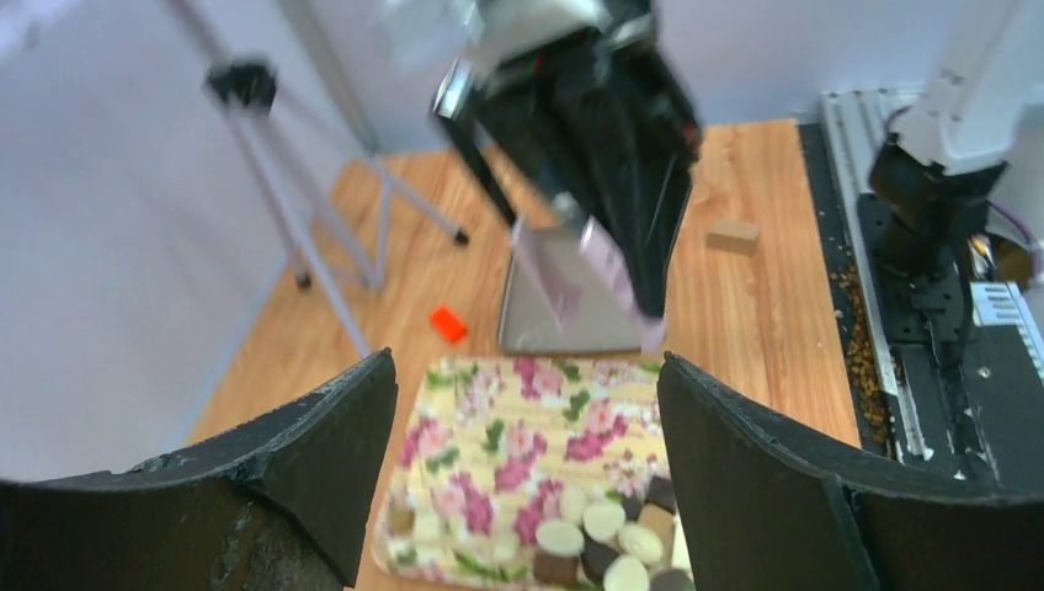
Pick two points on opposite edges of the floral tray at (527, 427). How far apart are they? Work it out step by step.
Real span: about 24.4 cm
Edges: (394, 470), (651, 478)
Span in pixels = sqrt((651 - 394)^2 + (478 - 470)^2) = 257 px
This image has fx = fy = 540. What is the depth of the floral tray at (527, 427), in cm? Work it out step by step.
Depth = focal length * real span / span in pixels = 540 * 24.4 / 257 = 51.3 cm
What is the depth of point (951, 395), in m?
0.450
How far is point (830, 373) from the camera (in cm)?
48.8
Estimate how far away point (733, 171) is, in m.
0.681
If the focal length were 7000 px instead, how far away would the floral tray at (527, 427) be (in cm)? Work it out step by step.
Depth = focal length * real span / span in pixels = 7000 * 24.4 / 257 = 664.6 cm
